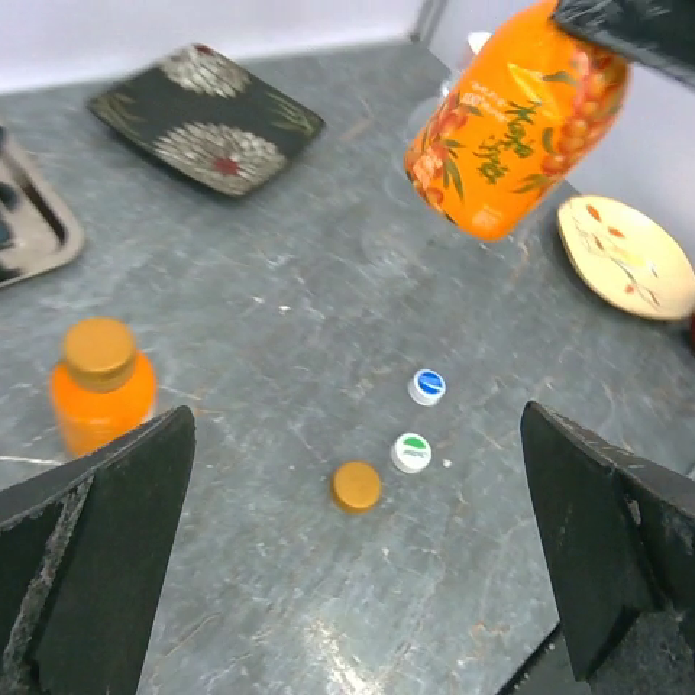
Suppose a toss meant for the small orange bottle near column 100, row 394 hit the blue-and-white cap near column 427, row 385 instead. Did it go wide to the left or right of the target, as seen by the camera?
right
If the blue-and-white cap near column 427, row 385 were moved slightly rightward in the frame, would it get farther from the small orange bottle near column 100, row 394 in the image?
yes
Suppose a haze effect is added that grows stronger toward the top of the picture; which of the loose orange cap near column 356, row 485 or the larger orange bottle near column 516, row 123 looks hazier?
the larger orange bottle
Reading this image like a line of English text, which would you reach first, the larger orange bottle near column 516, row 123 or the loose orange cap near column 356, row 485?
the loose orange cap
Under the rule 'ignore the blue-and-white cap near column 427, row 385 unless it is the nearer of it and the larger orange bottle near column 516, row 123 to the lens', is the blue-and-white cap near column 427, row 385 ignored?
yes
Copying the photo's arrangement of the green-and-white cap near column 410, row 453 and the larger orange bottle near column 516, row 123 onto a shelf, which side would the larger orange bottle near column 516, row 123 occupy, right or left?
right
